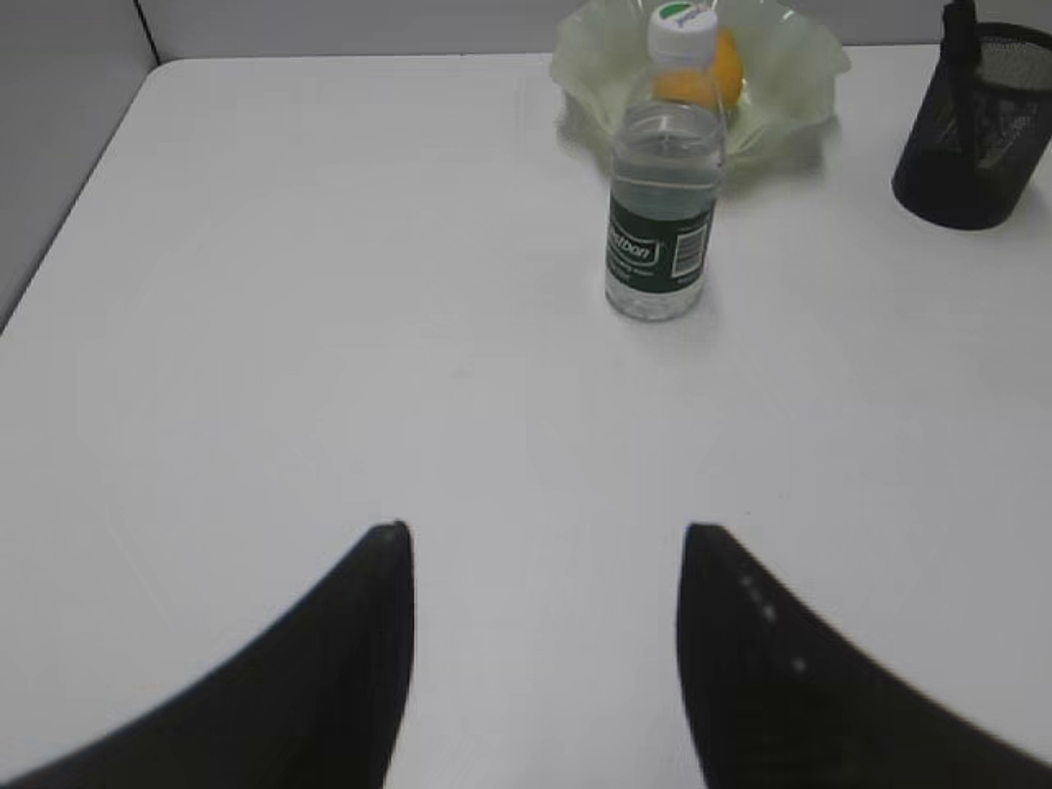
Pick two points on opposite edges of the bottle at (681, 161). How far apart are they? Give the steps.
Real size ≈ 5.6 cm
Edges: (614, 157), (724, 165)
Size in pixels = √((724 − 614)² + (165 − 157)²) = 110 px
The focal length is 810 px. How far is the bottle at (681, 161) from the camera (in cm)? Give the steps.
Depth = focal length × real size ÷ size in pixels = 810 × 5.6 ÷ 110 = 41.2 cm
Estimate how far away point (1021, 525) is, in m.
0.390
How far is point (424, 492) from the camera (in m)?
0.404
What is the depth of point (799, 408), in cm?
43.7
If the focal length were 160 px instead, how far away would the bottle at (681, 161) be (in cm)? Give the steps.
Depth = focal length × real size ÷ size in pixels = 160 × 5.6 ÷ 110 = 8.1 cm
